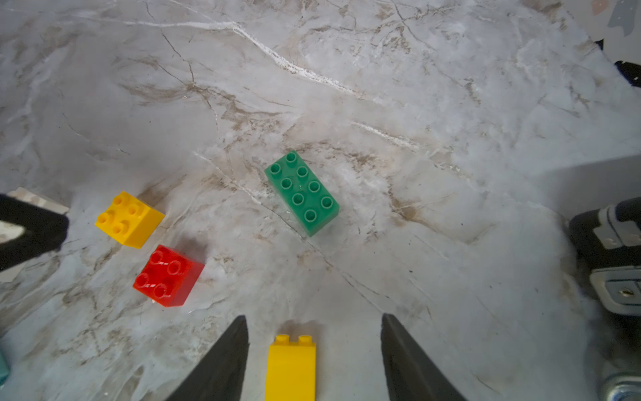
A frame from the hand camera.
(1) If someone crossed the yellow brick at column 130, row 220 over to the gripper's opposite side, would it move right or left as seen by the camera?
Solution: right
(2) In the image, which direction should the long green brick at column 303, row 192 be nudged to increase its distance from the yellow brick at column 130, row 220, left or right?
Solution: right
